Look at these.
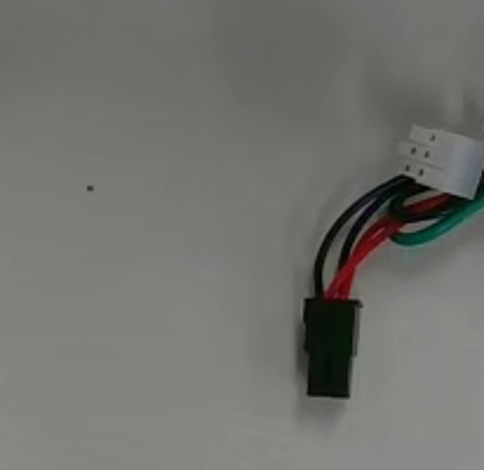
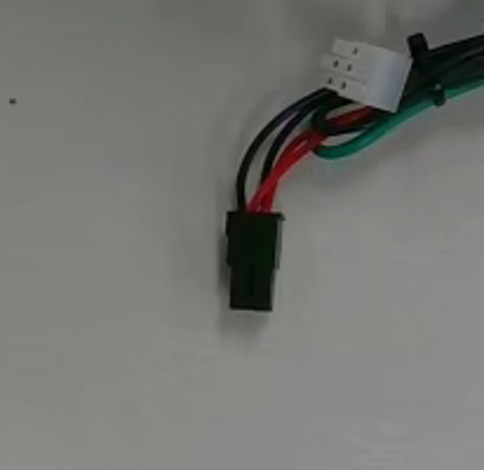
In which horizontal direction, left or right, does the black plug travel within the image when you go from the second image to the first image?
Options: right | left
right
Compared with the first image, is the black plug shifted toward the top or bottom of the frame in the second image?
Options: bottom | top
top
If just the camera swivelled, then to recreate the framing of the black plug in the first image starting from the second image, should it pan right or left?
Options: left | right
left
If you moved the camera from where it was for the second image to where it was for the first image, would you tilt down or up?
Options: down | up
up
